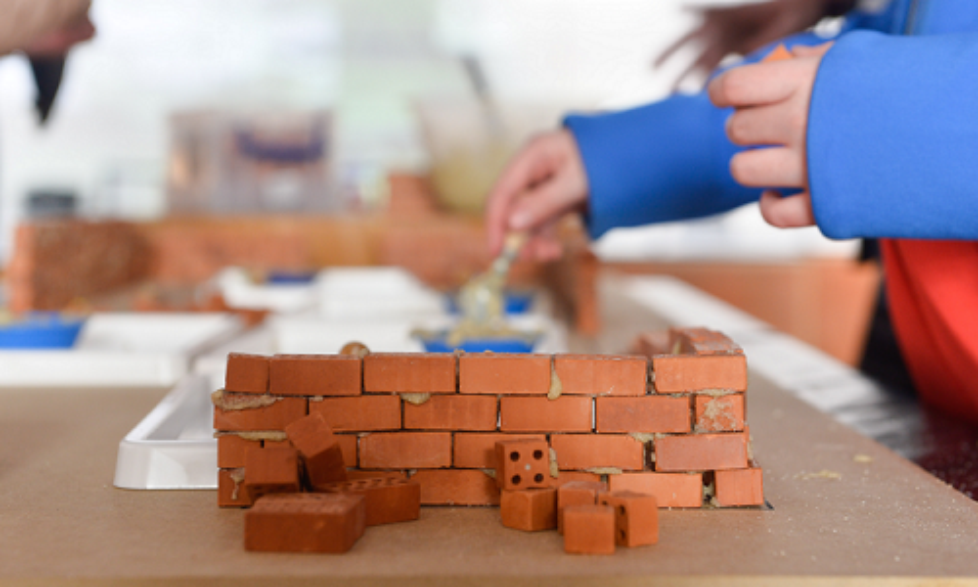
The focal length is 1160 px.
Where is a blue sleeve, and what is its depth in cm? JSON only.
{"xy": [666, 155], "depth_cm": 59.3}
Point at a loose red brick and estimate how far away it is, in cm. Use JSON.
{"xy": [306, 523], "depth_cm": 35.7}
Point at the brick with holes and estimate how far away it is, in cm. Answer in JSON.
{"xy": [634, 517], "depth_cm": 36.4}
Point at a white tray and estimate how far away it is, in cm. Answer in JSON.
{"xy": [173, 443], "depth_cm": 41.7}
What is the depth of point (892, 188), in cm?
39.6
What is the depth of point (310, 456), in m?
0.378
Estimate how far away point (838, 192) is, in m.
0.400
